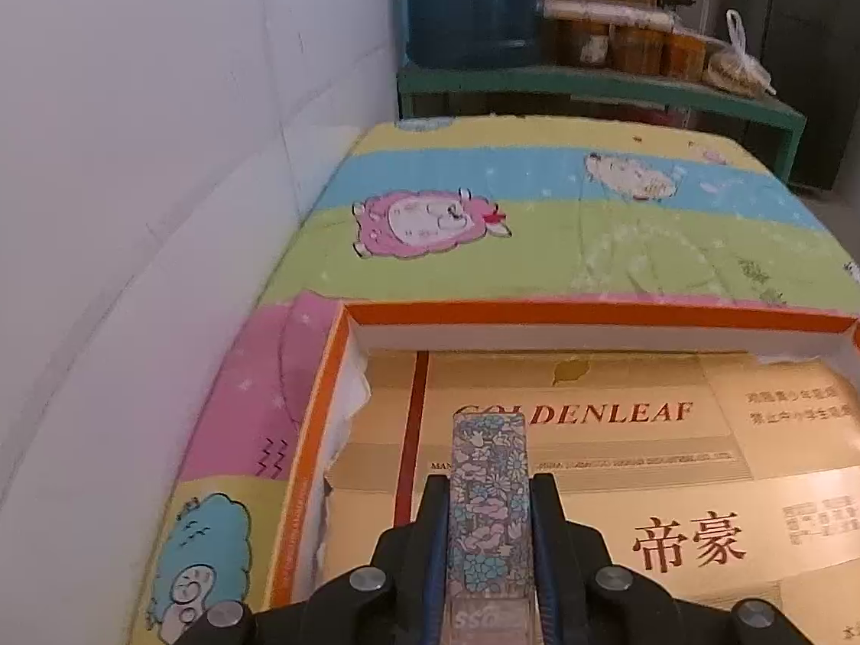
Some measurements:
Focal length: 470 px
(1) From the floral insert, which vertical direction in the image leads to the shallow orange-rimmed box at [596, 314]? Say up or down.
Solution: up
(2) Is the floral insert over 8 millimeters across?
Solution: yes
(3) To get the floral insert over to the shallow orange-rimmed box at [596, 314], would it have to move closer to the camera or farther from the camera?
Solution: farther
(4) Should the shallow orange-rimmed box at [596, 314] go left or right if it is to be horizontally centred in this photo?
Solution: left
